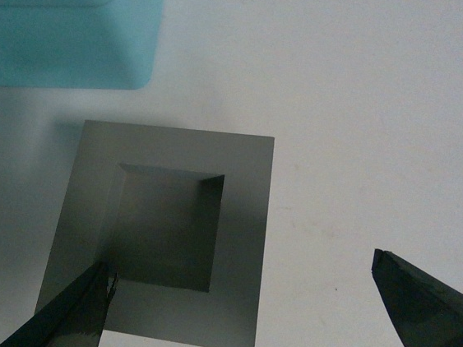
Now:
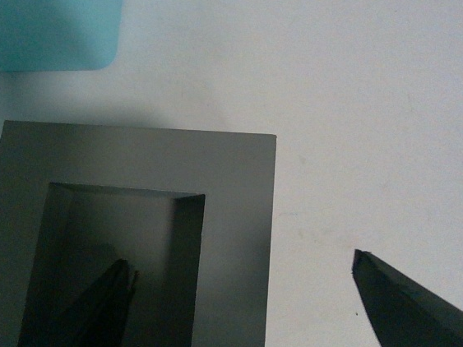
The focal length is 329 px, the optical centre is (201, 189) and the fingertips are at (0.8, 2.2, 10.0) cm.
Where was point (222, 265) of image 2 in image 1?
[235, 221]
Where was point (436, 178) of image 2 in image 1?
[402, 183]
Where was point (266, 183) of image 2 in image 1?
[265, 170]
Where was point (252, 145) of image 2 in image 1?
[256, 144]
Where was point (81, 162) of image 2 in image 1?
[139, 150]
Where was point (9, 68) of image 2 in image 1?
[69, 85]
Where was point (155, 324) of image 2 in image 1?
[185, 263]
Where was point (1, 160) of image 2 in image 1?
[83, 147]
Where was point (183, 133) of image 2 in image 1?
[207, 133]
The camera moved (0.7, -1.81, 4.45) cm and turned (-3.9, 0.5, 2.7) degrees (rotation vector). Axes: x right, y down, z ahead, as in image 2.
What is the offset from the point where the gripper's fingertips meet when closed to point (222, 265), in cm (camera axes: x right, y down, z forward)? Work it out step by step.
Same point in image 1: (235, 221)
Lens distortion: small
With the camera's turn undone = (235, 221) rotated by (3.9, -0.5, -2.7) degrees = (233, 197)
Shift in y = 197 - 265 = -68 px
Pixels from centre = 197 - 189 = 8 px
Depth = (focal length * move down - pixels from centre * move ahead) / shift = (329 * (-1.81) - 8 * 4.45) / (-68) = (-595.49 - 35.6) / (-68) = -631.09 / (-68) = 9.3 cm
Right of the camera = (x - centre x) * depth / focal length = (222 - 201) * 9.3 / 329 = 0.6 cm
Down from the camera = (y - centre y) * depth / focal length = (265 - 189) * 9.3 / 329 = 2.1 cm
From the fingertips = (right, down, depth) - fingertips = (0.6, 2.1, 9.3) - (0.8, 2.2, 10.0) = (-0.2, -0.1, -0.7) cm
Between the fingers? yes
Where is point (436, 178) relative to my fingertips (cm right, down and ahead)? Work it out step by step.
Same point in image 1: (402, 183)
Lens distortion: small
With the camera's turn undone = (402, 183) rotated by (3.9, -0.5, -2.7) degrees = (398, 151)
Shift in x = 398 - 436 = -38 px
Pixels from centre = 398 - 201 = 197 px
Depth = (focal length * move right - pixels from centre * move ahead) / shift = (329 * 0.7 - 197 * 4.45) / (-38) = (230.3 - 876.65) / (-38) = -646.35 / (-38) = 17.0 cm
Right of the camera: about 12.3 cm
Down from the camera: about -0.6 cm
From the fingertips = (right, down, depth) - fingertips = (12.3, -0.6, 17.0) - (0.8, 2.2, 10.0) = (11.5, -2.8, 7.0) cm
Between the fingers? no
